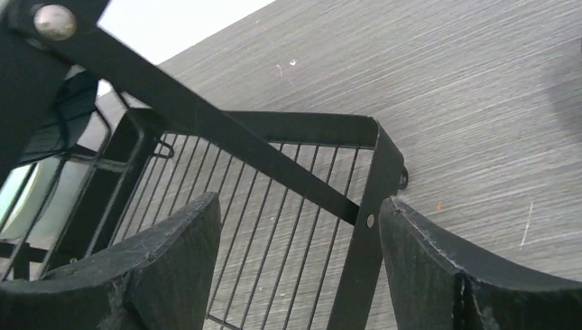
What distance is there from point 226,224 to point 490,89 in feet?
0.806

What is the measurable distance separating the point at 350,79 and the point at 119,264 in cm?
29.6

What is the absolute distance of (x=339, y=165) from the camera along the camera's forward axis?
0.317 meters

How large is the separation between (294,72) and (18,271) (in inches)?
12.10

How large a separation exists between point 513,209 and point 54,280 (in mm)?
245

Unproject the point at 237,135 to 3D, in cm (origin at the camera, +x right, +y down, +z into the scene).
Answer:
(-1.9, -1.1, 13.9)

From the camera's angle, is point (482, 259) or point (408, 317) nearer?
point (482, 259)

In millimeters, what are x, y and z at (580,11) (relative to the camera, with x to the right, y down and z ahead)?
(202, -107, 258)

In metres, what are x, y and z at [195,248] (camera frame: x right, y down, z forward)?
(-0.028, 0.025, 0.118)

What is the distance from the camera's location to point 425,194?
0.887 feet

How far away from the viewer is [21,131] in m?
0.092

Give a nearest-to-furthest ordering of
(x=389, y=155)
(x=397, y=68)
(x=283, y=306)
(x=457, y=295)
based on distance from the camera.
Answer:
(x=457, y=295) → (x=389, y=155) → (x=283, y=306) → (x=397, y=68)

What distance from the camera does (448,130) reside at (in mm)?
279

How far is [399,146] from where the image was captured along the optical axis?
0.295 metres

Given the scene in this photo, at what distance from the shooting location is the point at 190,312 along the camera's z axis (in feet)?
0.374

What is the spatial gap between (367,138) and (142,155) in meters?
0.254

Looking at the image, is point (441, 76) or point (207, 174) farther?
point (207, 174)

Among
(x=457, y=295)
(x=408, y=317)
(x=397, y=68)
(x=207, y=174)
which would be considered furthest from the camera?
(x=207, y=174)

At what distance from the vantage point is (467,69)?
0.946ft

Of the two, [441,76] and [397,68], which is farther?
[397,68]

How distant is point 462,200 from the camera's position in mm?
256

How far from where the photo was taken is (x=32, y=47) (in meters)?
0.092

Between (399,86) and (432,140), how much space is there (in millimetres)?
59
